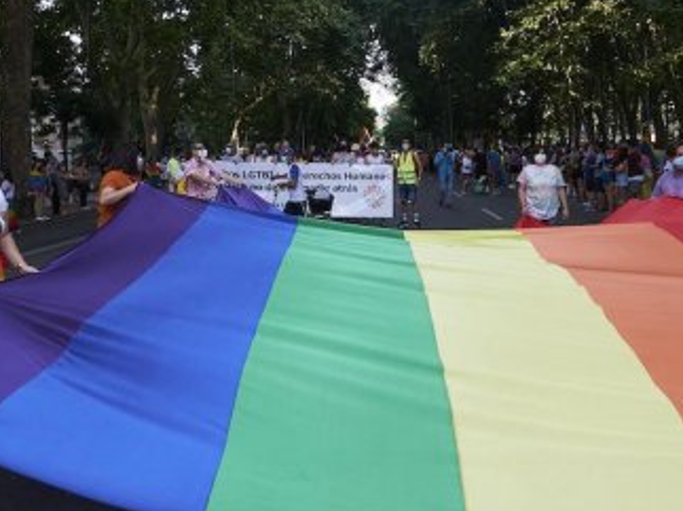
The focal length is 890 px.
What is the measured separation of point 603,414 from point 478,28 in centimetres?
3824

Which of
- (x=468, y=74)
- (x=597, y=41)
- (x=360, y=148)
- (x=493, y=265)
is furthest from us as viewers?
(x=468, y=74)

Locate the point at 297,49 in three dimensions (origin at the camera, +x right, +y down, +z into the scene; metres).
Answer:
(-2.44, -11.57, 50.30)

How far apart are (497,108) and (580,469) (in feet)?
179

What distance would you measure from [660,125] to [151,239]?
1352 inches

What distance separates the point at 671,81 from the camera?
91.7 feet

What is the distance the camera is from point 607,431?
3392 millimetres

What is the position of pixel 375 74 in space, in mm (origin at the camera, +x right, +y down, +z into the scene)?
(2616, -13760, 67755)

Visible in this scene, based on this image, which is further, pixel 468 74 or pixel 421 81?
pixel 421 81

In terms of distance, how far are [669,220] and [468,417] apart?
2.76 meters

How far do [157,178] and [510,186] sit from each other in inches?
624

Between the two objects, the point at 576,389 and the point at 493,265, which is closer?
the point at 576,389

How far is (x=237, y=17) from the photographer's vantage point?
35.9 m

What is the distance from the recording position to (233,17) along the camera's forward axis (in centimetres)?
3470

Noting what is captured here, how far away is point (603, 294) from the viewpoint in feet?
14.0

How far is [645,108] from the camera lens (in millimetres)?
36079

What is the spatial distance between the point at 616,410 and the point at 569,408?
0.61 ft

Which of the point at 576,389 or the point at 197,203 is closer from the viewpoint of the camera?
the point at 576,389

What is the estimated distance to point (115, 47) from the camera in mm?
37387

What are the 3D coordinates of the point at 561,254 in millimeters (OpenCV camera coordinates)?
(1237, -6, 4944)

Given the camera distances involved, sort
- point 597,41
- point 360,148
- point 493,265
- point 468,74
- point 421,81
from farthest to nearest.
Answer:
point 421,81 → point 468,74 → point 597,41 → point 360,148 → point 493,265

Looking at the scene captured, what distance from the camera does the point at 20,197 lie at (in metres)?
24.2

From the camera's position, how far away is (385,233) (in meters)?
5.11
